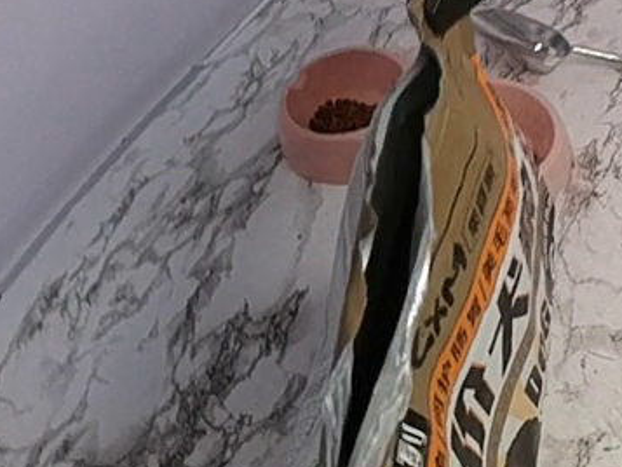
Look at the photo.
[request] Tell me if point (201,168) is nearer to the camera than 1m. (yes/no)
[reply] yes
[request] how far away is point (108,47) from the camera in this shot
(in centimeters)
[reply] 66
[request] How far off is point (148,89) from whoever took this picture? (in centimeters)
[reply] 73
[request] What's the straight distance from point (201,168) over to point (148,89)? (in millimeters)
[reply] 176
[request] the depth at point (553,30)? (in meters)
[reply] 0.56
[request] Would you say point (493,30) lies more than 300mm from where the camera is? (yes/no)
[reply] yes
